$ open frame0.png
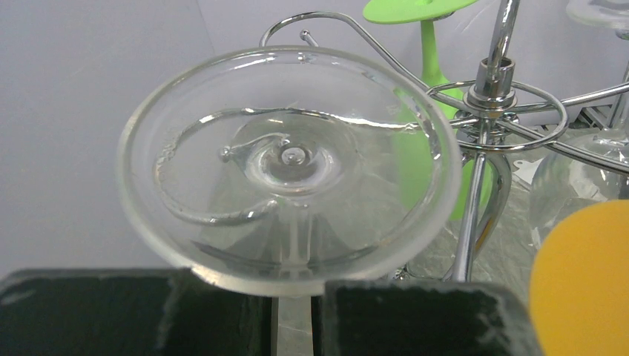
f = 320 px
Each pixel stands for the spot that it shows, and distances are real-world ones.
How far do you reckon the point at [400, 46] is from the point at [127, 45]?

42.6 cm.

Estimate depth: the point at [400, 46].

56.6 cm.

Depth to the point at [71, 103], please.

30.6 cm.

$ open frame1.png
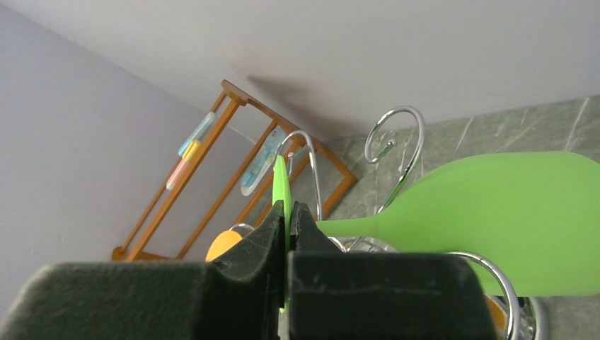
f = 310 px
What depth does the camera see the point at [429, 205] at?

14.9 cm.

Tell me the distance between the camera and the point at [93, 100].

71.4 cm.

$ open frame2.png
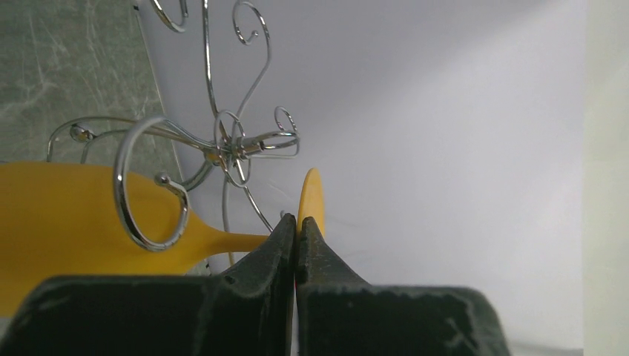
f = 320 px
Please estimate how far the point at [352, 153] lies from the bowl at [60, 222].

61.6 cm.

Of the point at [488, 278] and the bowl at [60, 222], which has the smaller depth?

The bowl at [60, 222].

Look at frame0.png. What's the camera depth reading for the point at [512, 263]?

41.2 cm.

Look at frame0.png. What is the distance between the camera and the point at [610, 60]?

56.1 cm.

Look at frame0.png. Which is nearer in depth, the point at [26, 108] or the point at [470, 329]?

The point at [470, 329].

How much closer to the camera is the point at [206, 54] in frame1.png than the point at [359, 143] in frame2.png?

10.0 cm.

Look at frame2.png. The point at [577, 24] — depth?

60.6 cm.

